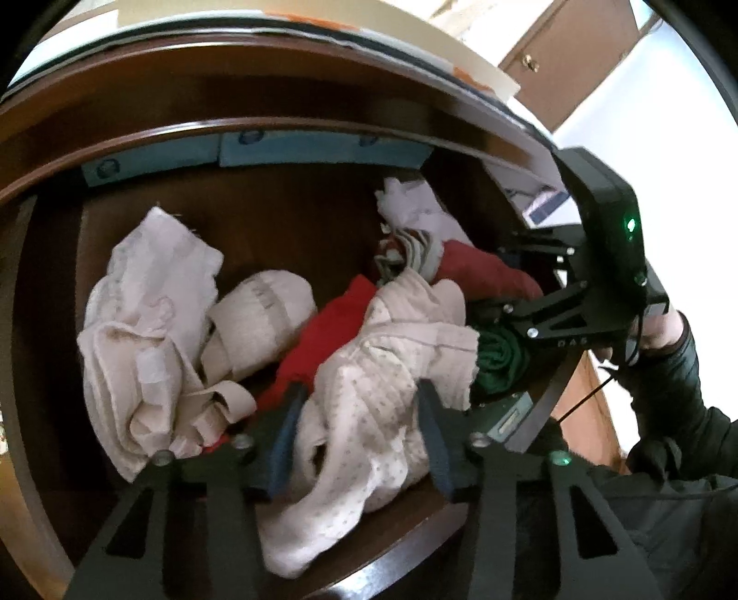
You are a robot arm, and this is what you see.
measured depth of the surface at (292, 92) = 9.6 cm.
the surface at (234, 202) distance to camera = 20.5 cm.
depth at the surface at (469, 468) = 6.7 cm.
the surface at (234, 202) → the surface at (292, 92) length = 13.2 cm.
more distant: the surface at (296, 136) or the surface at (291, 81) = The surface at (296, 136).
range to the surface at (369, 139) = 25.8 cm.
